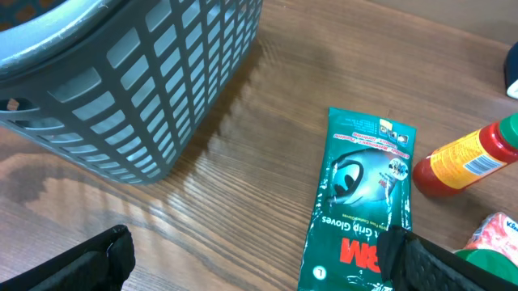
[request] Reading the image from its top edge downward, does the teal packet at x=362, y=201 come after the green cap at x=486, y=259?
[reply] No
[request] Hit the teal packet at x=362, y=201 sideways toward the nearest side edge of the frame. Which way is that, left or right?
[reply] Right
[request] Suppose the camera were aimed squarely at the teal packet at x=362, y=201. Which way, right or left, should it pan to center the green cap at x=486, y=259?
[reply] Right
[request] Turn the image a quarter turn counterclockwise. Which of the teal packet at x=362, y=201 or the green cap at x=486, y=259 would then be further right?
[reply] The green cap
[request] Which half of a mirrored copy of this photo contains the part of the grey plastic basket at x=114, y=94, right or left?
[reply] Right
